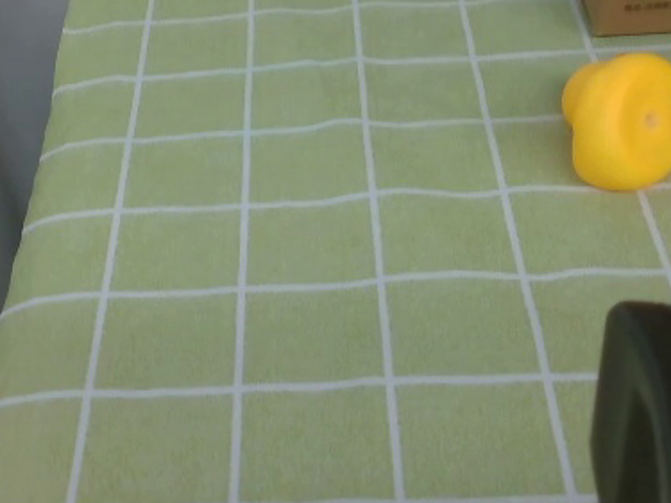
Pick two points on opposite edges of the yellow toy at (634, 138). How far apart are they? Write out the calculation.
Real size ~ 5.2 cm
Opposite edges: (619, 56), (644, 187)
Size in pixels = sqrt((644 - 619)**2 + (187 - 56)**2) = 133 px
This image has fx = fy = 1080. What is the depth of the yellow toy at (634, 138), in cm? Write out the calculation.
Depth = focal length * real size / size in pixels = 1080 * 5.2 / 133 = 42.2 cm
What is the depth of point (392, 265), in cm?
40.8
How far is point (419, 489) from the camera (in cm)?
33.7
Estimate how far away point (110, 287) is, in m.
0.410
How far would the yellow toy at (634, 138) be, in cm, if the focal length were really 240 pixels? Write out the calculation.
Depth = focal length * real size / size in pixels = 240 * 5.2 / 133 = 9.4 cm
